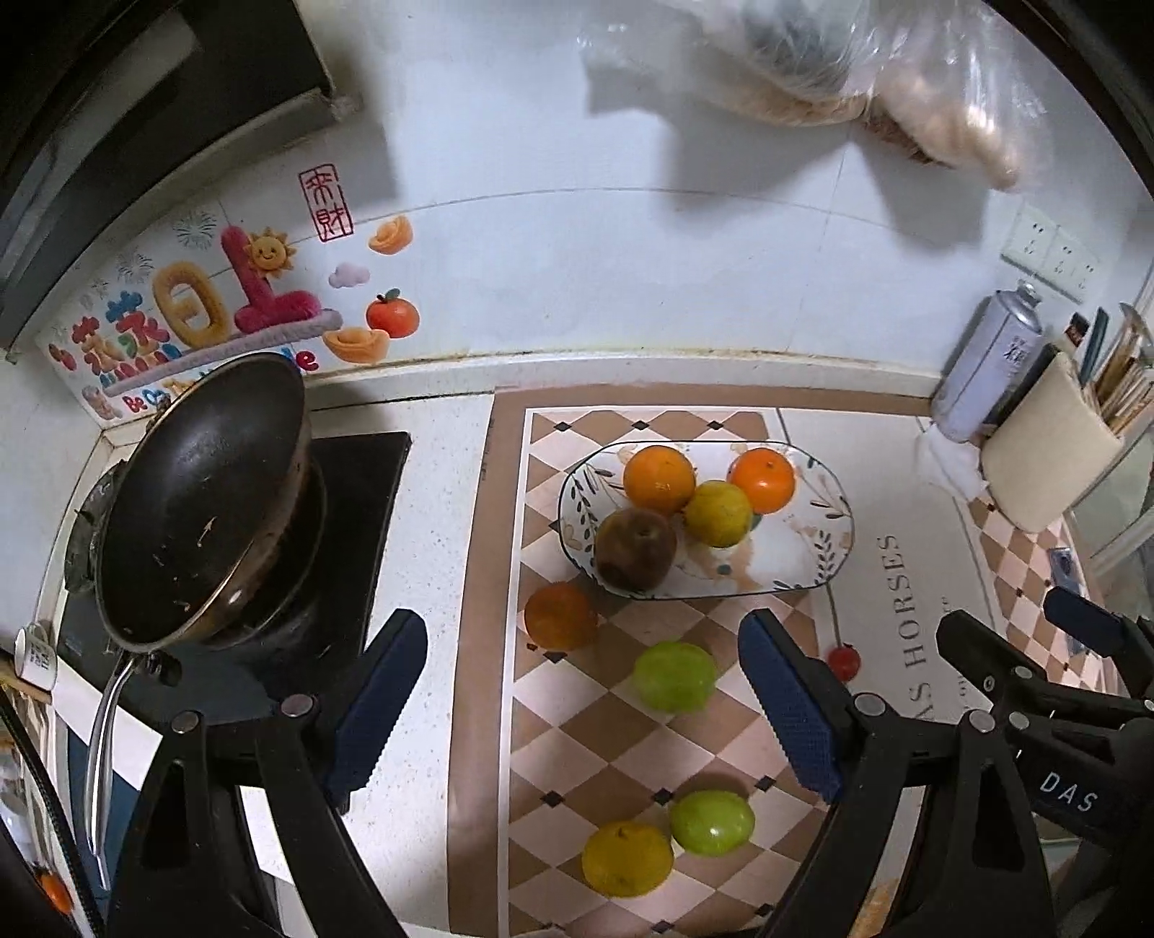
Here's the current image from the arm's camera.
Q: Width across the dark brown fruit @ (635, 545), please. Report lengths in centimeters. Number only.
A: 6.0
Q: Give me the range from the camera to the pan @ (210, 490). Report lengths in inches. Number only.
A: 14.3
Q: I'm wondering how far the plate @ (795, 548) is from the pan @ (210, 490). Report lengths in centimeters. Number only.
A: 61.0
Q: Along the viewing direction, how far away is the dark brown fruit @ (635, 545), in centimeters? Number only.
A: 32.2
